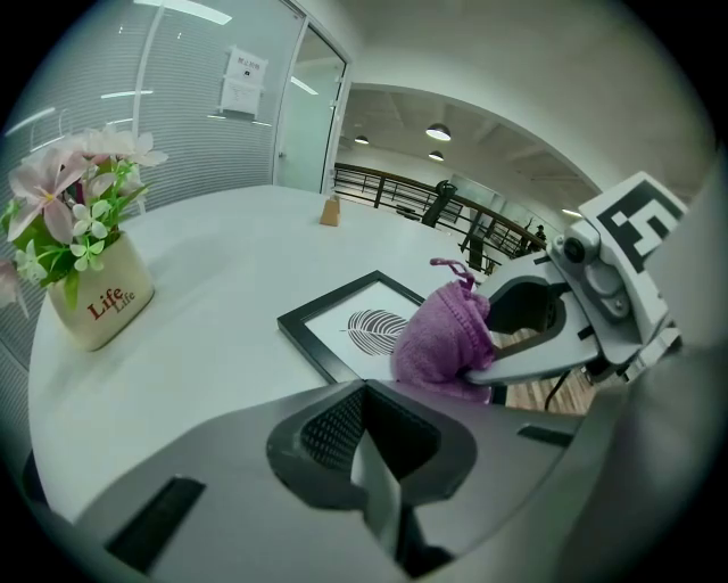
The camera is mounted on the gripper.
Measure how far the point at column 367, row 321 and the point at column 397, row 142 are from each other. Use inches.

216.1

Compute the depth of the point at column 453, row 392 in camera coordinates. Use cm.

11.4

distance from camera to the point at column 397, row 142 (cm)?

371.0

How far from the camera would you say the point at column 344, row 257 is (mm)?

279

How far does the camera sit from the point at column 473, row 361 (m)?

0.099

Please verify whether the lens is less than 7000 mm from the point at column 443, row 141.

yes

